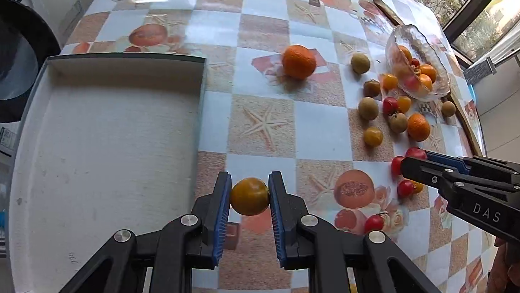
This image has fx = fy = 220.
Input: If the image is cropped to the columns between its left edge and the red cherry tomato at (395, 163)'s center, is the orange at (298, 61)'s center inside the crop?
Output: yes
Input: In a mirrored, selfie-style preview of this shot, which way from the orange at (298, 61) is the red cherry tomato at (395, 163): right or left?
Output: left
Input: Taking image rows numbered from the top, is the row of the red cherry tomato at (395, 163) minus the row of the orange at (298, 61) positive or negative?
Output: positive
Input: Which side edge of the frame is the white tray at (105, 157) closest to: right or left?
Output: left
